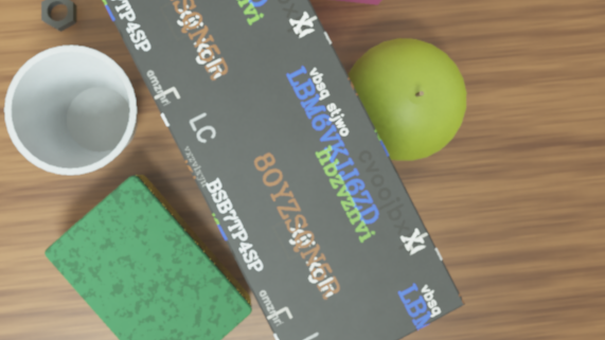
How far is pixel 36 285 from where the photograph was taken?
468mm

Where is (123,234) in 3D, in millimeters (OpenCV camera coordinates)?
(-102, 37, 433)

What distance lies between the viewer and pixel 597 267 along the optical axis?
1.639ft

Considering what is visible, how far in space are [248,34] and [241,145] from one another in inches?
1.62

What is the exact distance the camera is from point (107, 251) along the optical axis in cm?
43.3

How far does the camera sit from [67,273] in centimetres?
43.1

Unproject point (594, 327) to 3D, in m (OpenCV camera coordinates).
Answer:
(0.188, 0.101, 0.500)

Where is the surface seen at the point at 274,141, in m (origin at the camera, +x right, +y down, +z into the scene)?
(-0.010, -0.011, 0.279)

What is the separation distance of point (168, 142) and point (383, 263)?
0.23 m

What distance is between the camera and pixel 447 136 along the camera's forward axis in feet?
1.43

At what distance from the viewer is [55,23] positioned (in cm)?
45.8

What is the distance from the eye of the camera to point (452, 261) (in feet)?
1.61

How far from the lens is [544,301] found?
49.7 centimetres

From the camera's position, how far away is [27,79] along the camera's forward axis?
39.0cm
